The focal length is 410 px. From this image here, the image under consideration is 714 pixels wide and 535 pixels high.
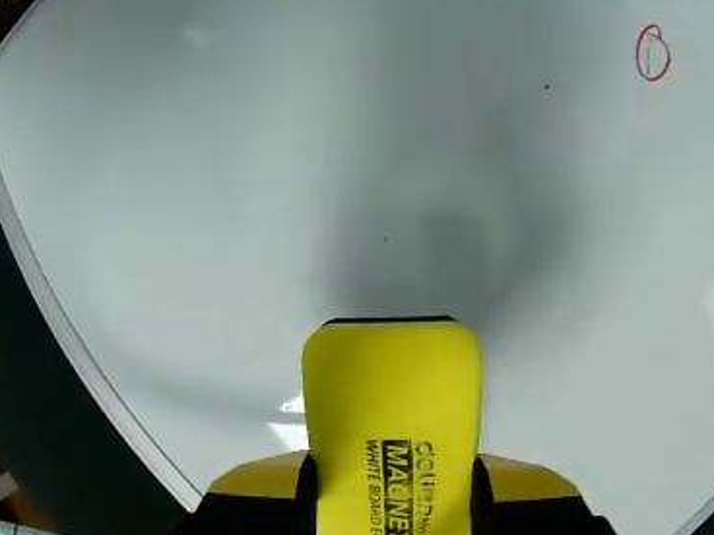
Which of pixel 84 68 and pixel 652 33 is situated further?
pixel 84 68

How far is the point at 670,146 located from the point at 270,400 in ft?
0.771

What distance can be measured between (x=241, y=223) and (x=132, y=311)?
7.3 centimetres

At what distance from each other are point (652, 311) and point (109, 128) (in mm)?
293

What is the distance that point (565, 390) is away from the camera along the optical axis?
6.59 inches

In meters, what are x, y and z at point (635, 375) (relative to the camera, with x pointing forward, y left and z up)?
(0.164, -0.137, -0.053)

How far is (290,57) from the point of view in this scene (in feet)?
0.561

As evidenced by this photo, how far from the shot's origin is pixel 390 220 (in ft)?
0.560

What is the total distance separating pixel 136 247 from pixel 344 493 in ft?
0.500

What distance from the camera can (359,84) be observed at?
6.66 inches

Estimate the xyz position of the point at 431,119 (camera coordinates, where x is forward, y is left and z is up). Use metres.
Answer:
(0.167, -0.031, 0.065)

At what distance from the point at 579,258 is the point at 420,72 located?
0.110 m

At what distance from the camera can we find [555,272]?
166 mm

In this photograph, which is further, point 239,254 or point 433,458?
point 239,254

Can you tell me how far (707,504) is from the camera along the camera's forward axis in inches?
6.36

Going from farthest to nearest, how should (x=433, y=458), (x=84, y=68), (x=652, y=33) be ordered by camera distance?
(x=84, y=68)
(x=652, y=33)
(x=433, y=458)

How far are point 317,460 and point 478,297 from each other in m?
0.103

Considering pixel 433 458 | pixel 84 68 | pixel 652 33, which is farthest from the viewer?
pixel 84 68

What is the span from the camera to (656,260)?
0.161 meters

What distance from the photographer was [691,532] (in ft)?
0.535

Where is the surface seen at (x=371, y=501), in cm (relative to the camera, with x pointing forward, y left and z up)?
(9.2, -0.3, -5.9)

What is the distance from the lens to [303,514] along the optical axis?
0.246 feet
